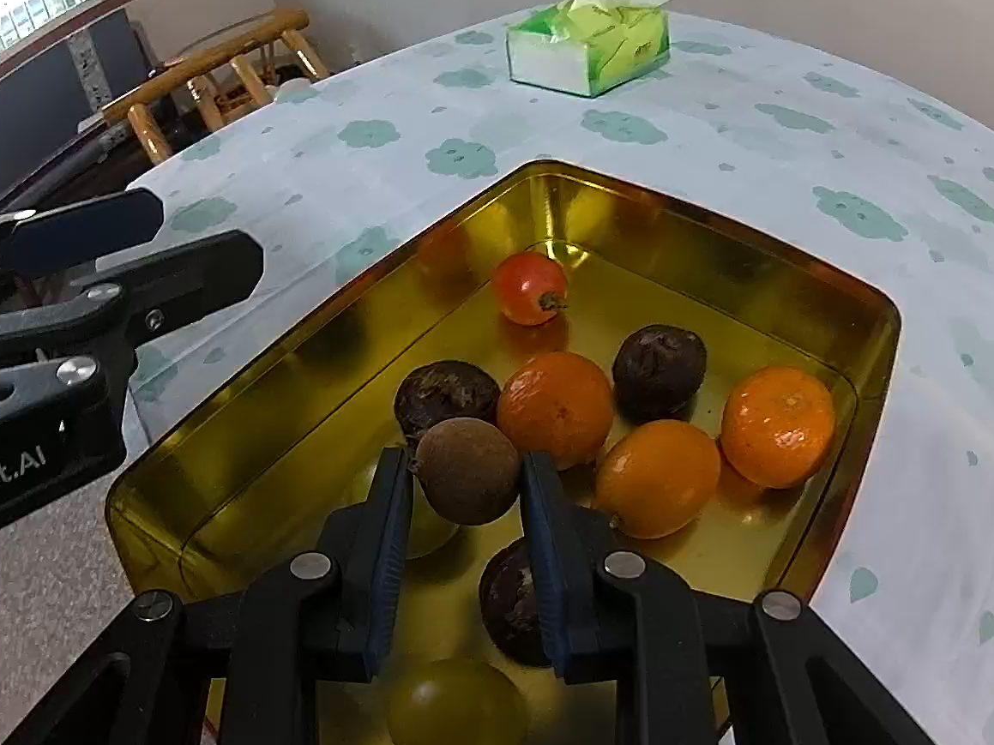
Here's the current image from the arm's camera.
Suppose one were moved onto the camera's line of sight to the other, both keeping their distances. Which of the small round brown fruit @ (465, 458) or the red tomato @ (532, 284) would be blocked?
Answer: The red tomato
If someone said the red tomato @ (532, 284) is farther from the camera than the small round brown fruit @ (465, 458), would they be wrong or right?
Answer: Right
